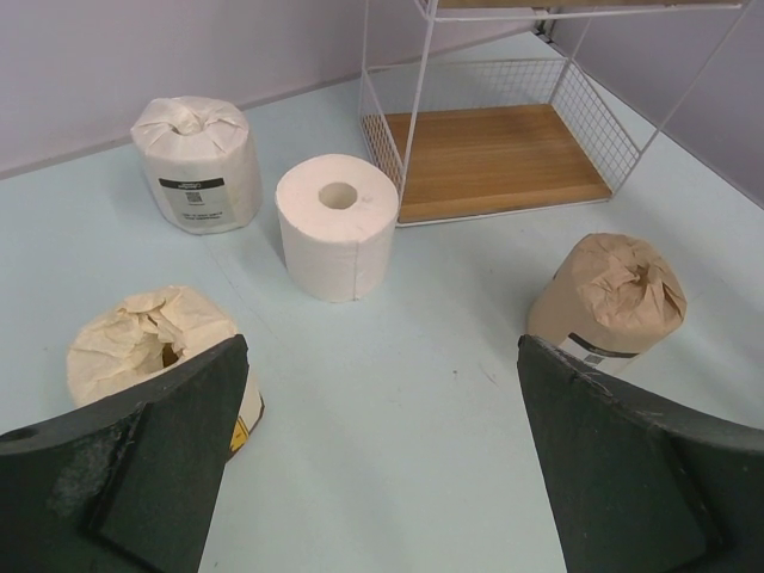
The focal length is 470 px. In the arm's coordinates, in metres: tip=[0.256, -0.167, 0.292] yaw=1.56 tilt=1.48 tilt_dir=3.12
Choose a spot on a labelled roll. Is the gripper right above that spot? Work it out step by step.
Labelled roll: at (158, 328)
Spot straight below the gripper: (350, 505)
Gap right in the picture ≈ -0.142 m
Gap up in the picture ≈ 0.092 m
Picture right, in the arm's axes = (cos(yaw), sin(yaw)) = (cos(1.56), sin(1.56)) = (0.011, 1.000)
Picture up, in the arm's axes = (-sin(yaw), cos(yaw)) = (-1.000, 0.011)
Move = gap right × picture right + gap up × picture up = -0.142 × (0.011, 1.000) + 0.092 × (-1.000, 0.011) = (-0.094, -0.141) m
Target = tip + move = (0.256, -0.167) + (-0.094, -0.141) = (0.162, -0.308) m
Distance to move = √((-0.094)² + (-0.141)²) = 0.169 m
Lined up (within 0.02 m)? 0.169 ≥ 0.02, so no
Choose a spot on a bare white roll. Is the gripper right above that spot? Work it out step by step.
Bare white roll: at (336, 202)
Spot straight below the gripper: (350, 505)
Gap right in the picture ≈ -0.027 m
Gap up in the picture ≈ 0.255 m
Picture right, in the arm's axes = (cos(yaw), sin(yaw)) = (cos(1.56), sin(1.56)) = (0.011, 1.000)
Picture up, in the arm's axes = (-sin(yaw), cos(yaw)) = (-1.000, 0.011)
Move = gap right × picture right + gap up × picture up = -0.027 × (0.011, 1.000) + 0.255 × (-1.000, 0.011) = (-0.255, -0.024) m
Target = tip + move = (0.256, -0.167) + (-0.255, -0.024) = (0.001, -0.191) m
Distance to move = √((-0.255)² + (-0.024)²) = 0.256 m
Lined up (within 0.02 m)? 0.256 ≥ 0.02, so no
